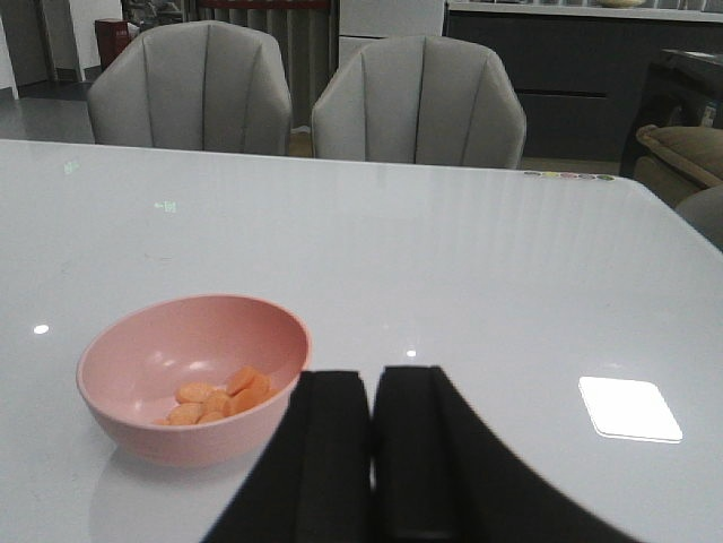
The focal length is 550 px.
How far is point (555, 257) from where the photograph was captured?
0.610 metres

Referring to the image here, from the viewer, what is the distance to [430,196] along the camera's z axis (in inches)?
30.30

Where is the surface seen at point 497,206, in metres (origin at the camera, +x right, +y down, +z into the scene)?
(0.187, -0.069, 0.746)

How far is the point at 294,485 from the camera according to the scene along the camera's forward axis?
0.268 ft

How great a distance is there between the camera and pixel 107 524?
293 millimetres

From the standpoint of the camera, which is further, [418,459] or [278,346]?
[278,346]

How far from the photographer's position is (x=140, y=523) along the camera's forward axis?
11.57 inches

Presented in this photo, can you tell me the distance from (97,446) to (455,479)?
321mm

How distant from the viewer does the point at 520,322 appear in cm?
48.8

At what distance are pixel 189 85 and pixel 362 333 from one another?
112.0 centimetres

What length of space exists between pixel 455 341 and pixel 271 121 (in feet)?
3.152

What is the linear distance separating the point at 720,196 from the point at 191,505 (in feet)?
2.347

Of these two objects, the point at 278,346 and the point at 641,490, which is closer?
the point at 641,490

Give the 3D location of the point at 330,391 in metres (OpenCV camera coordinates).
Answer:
(-0.006, 0.026, 0.110)

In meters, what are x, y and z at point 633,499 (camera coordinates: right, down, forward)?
(0.157, 0.138, 0.322)

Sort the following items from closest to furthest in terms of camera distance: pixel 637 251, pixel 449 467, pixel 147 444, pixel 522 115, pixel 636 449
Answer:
pixel 449 467
pixel 147 444
pixel 636 449
pixel 637 251
pixel 522 115

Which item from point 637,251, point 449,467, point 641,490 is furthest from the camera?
point 637,251

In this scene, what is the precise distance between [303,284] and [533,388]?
231mm

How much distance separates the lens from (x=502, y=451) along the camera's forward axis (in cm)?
8.6

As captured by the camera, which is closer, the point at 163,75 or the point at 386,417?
the point at 386,417

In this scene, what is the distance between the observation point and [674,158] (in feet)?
4.764

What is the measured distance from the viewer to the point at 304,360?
34.3 cm

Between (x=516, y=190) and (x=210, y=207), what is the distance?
428 mm
